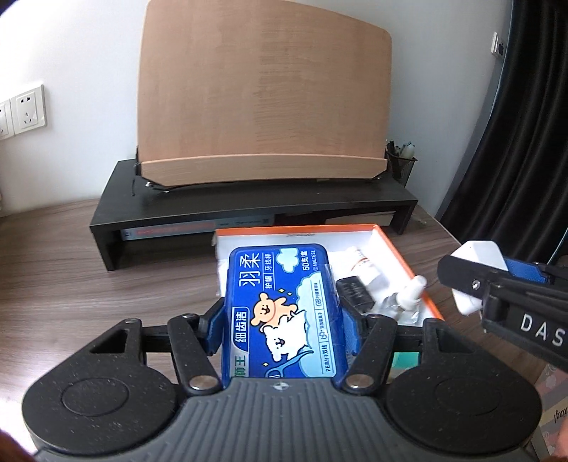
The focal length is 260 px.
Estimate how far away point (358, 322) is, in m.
0.102
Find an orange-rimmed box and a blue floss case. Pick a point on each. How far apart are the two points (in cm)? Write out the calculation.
Orange-rimmed box: at (336, 238), depth ≈ 36.8 cm
Blue floss case: at (284, 316), depth ≈ 11.9 cm
Difference in the image plane ≈ 8.5 cm
Depth difference = 36.8 - 11.9 = 24.9 cm
Straight-line distance = √(difference in the image plane² + depth difference²) = √(8.5² + 24.9²) = 26.3 cm
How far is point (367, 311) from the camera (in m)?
0.295
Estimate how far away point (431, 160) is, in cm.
66.3
